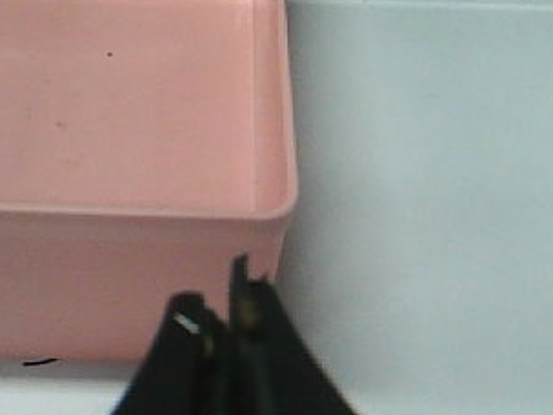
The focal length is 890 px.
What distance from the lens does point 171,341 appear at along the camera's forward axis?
9.9 cm

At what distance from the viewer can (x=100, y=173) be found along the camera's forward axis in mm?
467

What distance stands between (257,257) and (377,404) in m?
0.095

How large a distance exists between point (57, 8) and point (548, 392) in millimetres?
374

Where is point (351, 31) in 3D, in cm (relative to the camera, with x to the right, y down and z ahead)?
(4.9, -11.4, 58.0)

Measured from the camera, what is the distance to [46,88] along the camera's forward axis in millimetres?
514

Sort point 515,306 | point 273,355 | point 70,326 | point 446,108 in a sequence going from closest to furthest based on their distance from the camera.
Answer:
point 273,355
point 70,326
point 515,306
point 446,108

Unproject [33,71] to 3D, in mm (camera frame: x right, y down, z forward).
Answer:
(-146, -81, 524)

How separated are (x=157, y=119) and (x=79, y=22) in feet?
0.359

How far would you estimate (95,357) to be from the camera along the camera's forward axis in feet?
1.260

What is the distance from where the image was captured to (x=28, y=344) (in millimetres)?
376

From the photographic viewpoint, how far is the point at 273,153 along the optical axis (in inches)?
15.06

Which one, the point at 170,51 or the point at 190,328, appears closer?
the point at 190,328

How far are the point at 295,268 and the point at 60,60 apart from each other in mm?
208

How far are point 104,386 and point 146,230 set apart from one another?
0.307ft

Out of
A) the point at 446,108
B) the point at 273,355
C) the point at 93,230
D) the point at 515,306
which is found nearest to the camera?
the point at 273,355

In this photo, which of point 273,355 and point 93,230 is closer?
point 273,355

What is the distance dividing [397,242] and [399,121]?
0.313 ft

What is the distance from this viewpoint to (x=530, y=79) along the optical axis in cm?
55.6

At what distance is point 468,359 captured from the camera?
0.407m

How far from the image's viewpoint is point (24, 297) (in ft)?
1.151

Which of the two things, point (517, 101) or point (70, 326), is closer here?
point (70, 326)

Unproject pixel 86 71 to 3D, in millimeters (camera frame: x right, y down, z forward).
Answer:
(-114, -81, 528)
